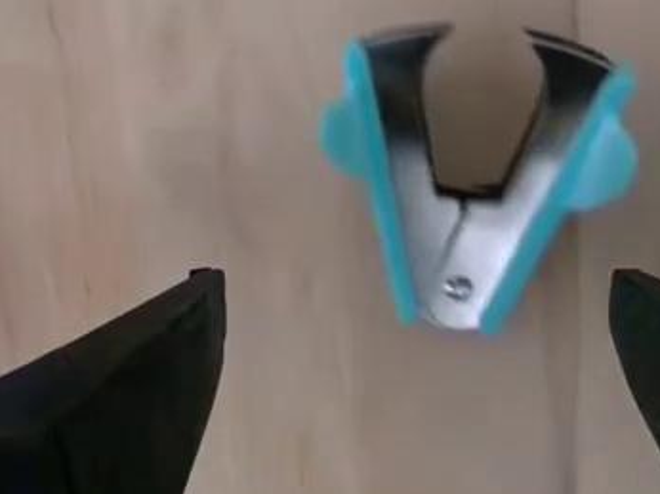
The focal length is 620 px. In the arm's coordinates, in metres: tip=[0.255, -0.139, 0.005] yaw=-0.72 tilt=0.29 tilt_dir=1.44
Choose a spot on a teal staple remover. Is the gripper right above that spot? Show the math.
Teal staple remover: pixel (468, 237)
Spot straight below the gripper: (428, 296)
Gap right in the image ≈ 0.008 m
Gap up in the image ≈ 0.012 m
Image right, in the arm's axes = (cos(yaw), sin(yaw)) = (cos(-0.72), sin(-0.72)) = (0.752, -0.659)
Image up, in the arm's axes = (-sin(yaw), cos(yaw)) = (0.659, 0.752)
Move = gap right * image right + gap up * image up = 0.008 * (0.752, -0.659) + 0.012 * (0.659, 0.752) = (0.014, 0.004) m
New position = tip + move = (0.255, -0.139) + (0.014, 0.004) = (0.269, -0.135) m
Distance to move = sqrt(0.014^2 + 0.004^2) = 0.015 m
Lined up (within 0.02 m)? 0.015 < 0.02, so yes
